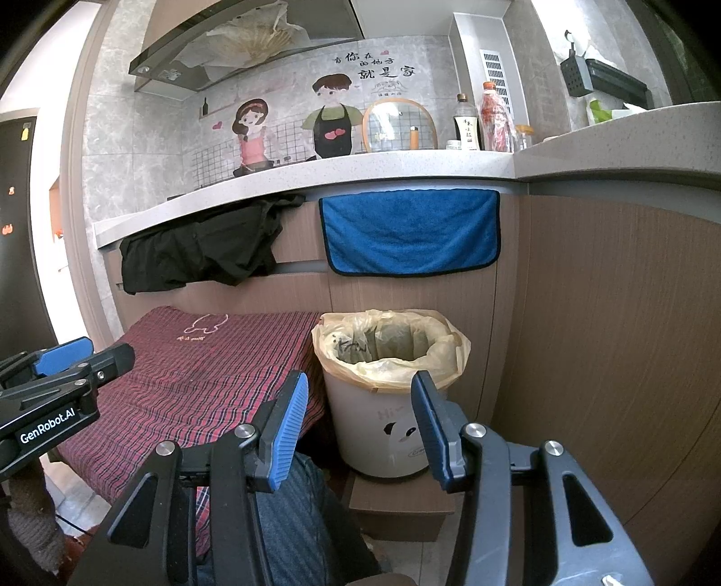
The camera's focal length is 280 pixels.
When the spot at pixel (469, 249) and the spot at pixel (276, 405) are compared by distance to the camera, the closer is the spot at pixel (276, 405).
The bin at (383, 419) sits 16.2 inches from the camera.
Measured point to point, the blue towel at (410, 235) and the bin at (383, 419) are 13.5 inches apart.
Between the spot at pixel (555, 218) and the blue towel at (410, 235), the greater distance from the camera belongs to the blue towel at (410, 235).
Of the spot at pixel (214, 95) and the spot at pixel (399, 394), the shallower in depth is the spot at pixel (399, 394).
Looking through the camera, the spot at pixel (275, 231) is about 21.5 inches away.
